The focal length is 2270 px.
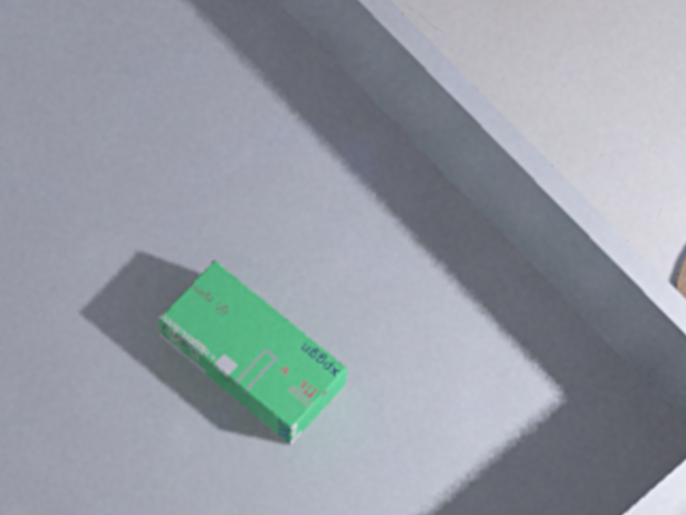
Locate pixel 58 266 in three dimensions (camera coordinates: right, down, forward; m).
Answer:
(-0.121, 0.004, 0.966)

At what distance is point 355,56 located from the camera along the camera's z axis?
982 millimetres

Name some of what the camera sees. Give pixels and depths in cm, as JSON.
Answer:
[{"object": "box", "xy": [253, 351], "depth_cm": 93.1}]

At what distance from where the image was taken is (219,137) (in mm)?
991

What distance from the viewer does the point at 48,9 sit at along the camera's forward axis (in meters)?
1.011

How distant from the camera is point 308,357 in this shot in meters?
0.931

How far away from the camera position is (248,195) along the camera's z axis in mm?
981

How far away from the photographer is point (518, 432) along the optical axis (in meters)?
0.946

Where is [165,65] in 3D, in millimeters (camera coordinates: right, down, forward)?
(-78, -85, 1003)

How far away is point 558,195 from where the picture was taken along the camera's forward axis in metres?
0.908

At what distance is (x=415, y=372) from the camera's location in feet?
3.130
